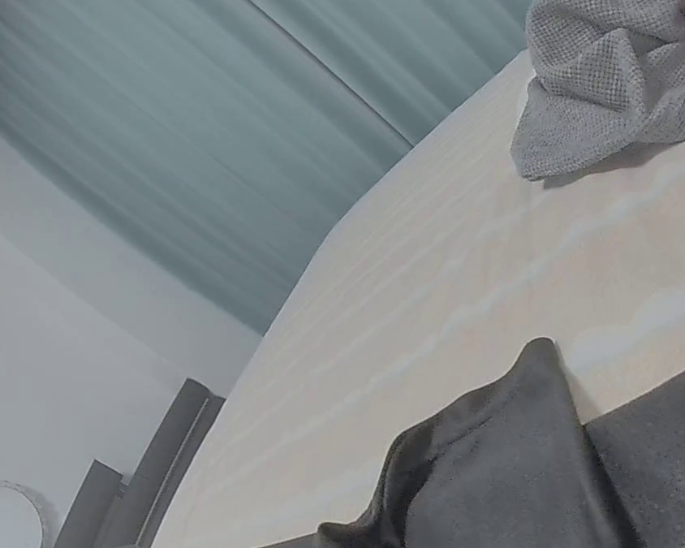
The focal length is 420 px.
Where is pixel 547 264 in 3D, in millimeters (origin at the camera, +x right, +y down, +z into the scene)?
(99, -8, 193)

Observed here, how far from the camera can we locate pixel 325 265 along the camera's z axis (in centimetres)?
99.1

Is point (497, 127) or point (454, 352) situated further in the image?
point (497, 127)

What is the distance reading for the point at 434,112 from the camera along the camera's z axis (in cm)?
141.3

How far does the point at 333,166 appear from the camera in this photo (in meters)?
1.721

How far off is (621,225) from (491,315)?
80mm

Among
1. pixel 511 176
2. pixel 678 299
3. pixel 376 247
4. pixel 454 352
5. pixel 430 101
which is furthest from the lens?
pixel 430 101

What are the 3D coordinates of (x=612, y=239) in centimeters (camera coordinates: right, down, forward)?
(11.5, -2.0, 16.0)

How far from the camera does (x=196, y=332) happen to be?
8.404 ft

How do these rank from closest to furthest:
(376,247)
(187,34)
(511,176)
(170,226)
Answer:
1. (511,176)
2. (376,247)
3. (187,34)
4. (170,226)

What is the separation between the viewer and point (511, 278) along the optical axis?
0.214 metres

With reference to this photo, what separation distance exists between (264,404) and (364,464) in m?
0.375

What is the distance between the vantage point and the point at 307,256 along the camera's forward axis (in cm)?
211.1

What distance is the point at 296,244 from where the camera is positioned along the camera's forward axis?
2.085 meters

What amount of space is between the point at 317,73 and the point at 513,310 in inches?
59.31

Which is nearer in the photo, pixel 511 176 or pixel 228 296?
pixel 511 176

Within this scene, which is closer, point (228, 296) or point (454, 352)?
point (454, 352)

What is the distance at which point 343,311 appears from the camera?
1.680 ft

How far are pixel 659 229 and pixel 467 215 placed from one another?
0.738 feet

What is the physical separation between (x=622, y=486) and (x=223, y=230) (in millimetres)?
2255

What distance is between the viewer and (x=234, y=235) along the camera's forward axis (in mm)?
2210

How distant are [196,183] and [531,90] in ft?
6.593

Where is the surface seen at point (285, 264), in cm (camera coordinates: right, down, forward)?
(-28.4, -5.0, 220.8)
